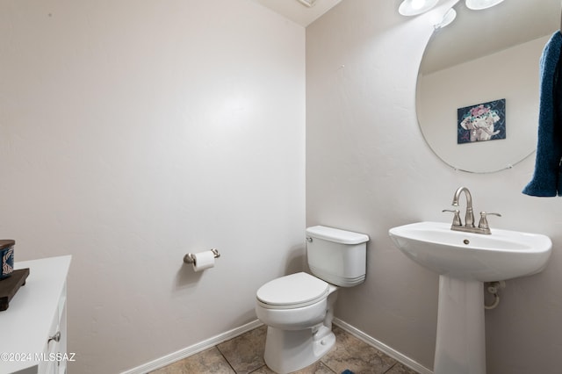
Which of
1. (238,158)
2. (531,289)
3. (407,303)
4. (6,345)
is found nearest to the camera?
(6,345)

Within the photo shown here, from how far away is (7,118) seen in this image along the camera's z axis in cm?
107

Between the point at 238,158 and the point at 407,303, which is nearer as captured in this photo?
the point at 407,303

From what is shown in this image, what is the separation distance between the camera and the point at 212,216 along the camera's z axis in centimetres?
161

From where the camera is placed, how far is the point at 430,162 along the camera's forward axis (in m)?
1.31

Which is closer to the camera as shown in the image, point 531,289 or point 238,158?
point 531,289

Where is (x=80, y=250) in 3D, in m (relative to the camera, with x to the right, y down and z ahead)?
(-0.98, 0.31, 1.22)

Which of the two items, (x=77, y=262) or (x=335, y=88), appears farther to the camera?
(x=335, y=88)

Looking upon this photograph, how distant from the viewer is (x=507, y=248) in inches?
37.4

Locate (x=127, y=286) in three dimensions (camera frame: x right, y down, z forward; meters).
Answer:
(-0.82, 0.53, 1.34)

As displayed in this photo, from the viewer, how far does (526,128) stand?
1032mm

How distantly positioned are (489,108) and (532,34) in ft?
1.00

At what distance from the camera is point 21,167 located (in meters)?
1.10

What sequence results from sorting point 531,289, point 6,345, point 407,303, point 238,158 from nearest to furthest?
point 6,345 < point 531,289 < point 407,303 < point 238,158

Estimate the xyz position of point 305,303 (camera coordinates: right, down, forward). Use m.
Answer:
(0.13, 0.61, 1.31)

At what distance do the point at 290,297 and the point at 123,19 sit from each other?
1705 millimetres

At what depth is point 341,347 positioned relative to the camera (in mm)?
1589

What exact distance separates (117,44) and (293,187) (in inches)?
54.7

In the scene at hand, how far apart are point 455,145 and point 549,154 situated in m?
0.52

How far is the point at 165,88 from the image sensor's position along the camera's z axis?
4.69ft

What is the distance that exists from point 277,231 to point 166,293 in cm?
84

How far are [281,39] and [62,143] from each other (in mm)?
1557

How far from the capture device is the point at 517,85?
1.05 metres
